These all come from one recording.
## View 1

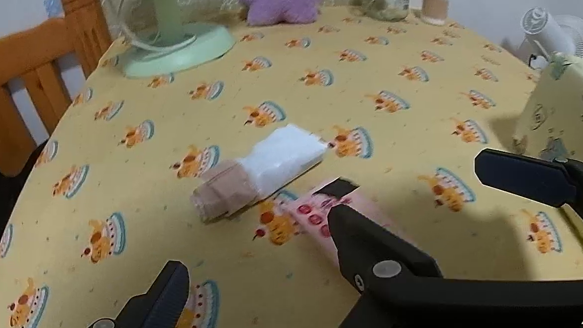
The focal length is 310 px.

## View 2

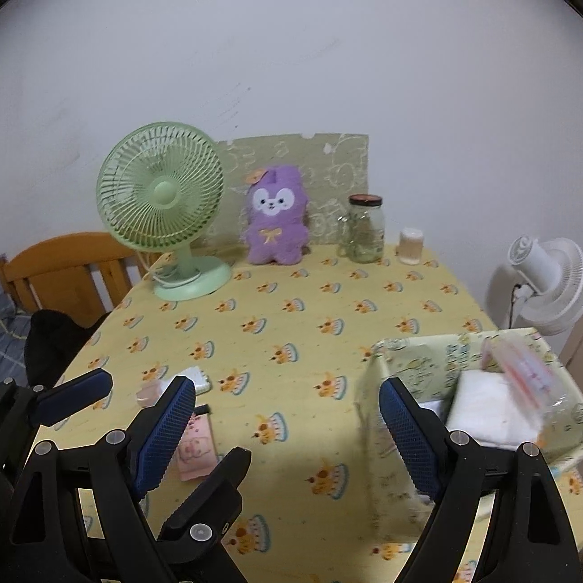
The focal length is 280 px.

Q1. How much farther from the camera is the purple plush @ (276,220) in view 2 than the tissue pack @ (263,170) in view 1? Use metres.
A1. 0.366 m

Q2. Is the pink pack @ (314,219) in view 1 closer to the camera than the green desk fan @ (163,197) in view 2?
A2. Yes

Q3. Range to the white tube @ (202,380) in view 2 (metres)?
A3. Approx. 0.305 m

